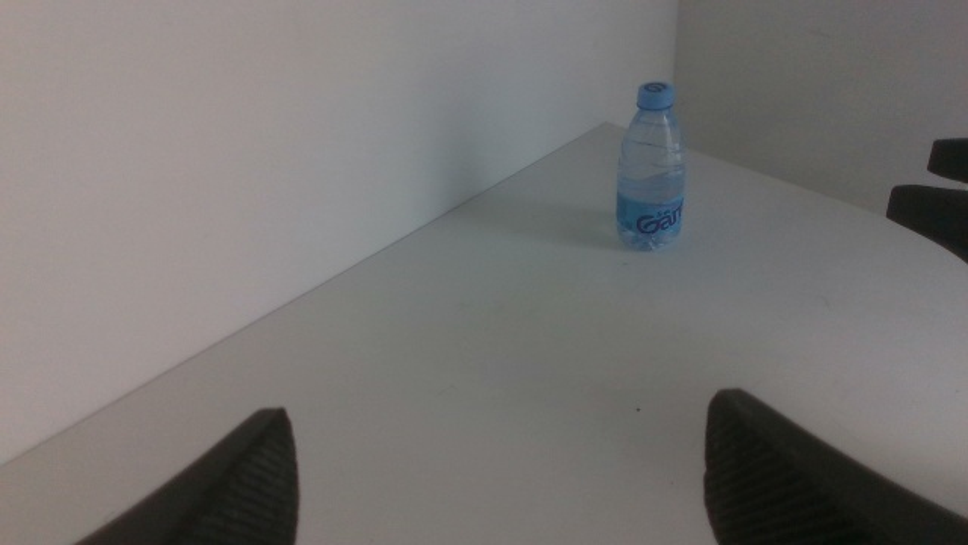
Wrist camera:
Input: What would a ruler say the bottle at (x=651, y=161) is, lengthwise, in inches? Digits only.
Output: 6.3
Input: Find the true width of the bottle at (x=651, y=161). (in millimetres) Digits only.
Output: 60
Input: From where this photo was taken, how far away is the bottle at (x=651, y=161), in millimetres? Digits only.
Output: 622
